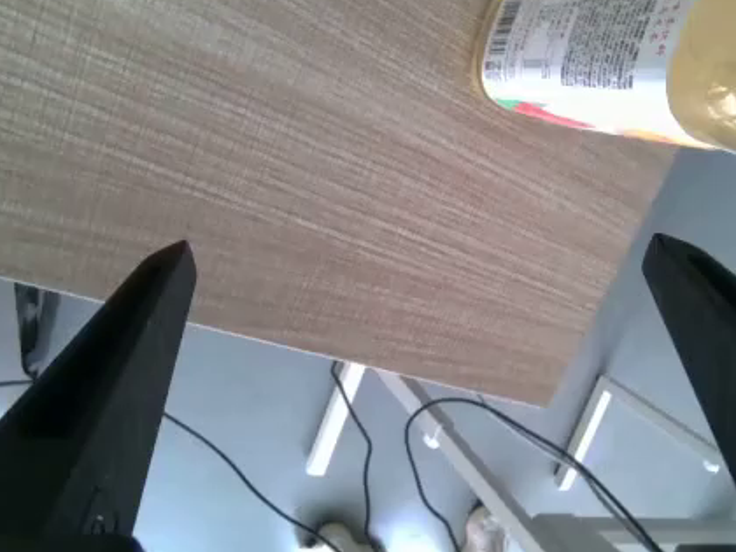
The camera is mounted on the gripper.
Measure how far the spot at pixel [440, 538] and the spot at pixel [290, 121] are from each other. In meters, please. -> Approx. 1.41 m
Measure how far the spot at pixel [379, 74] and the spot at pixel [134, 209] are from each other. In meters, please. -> Approx. 0.13 m
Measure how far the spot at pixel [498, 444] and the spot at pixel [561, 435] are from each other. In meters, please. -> Approx. 0.19 m
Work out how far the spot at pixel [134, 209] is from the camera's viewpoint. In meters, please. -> Approx. 0.25 m
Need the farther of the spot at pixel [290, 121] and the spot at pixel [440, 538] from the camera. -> The spot at pixel [440, 538]
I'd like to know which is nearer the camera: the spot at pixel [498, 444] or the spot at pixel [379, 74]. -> The spot at pixel [379, 74]
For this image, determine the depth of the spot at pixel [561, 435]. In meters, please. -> Approx. 1.52 m
